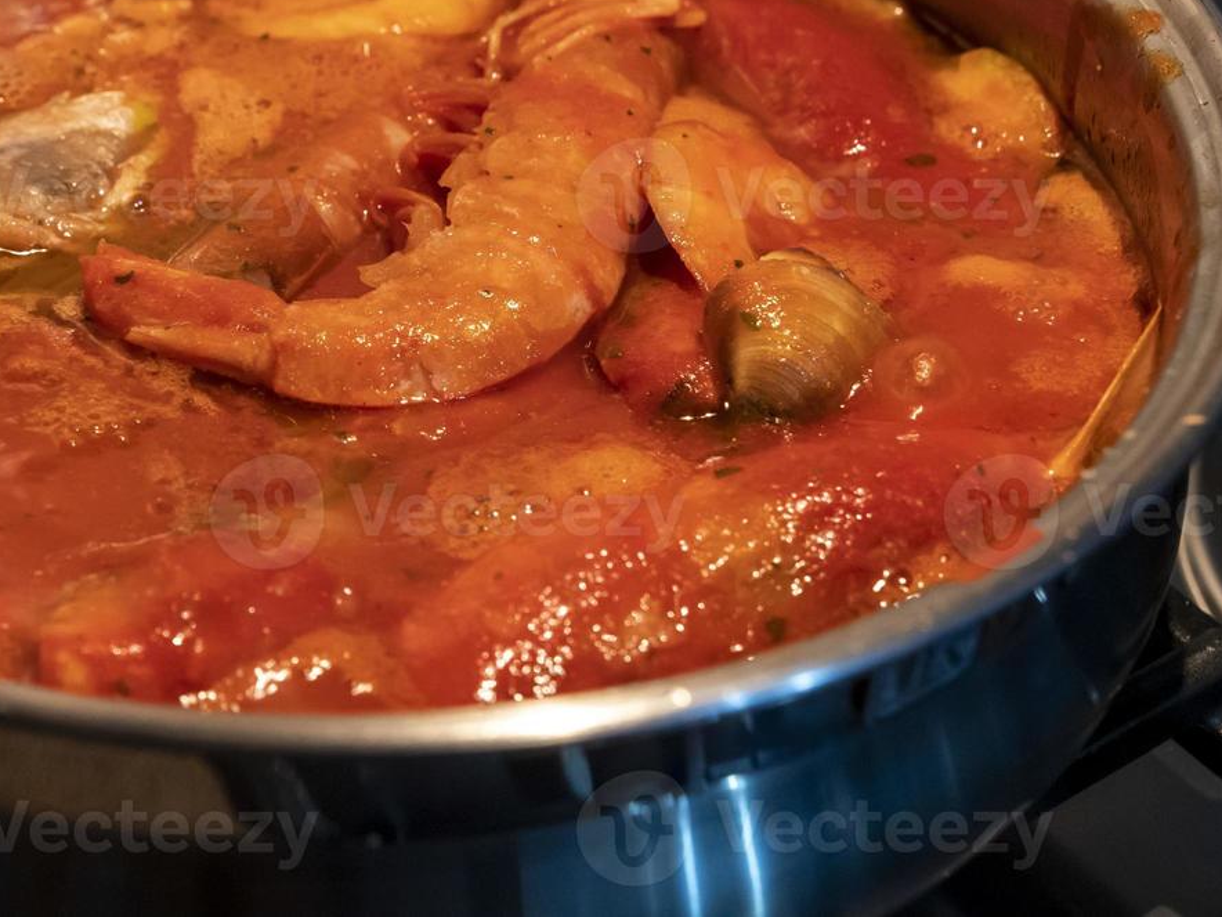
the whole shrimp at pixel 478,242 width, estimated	1.4 inches
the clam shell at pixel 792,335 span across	1.1 inches
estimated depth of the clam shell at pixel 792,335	18.0 inches
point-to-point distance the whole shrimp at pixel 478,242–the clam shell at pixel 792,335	2.2 inches
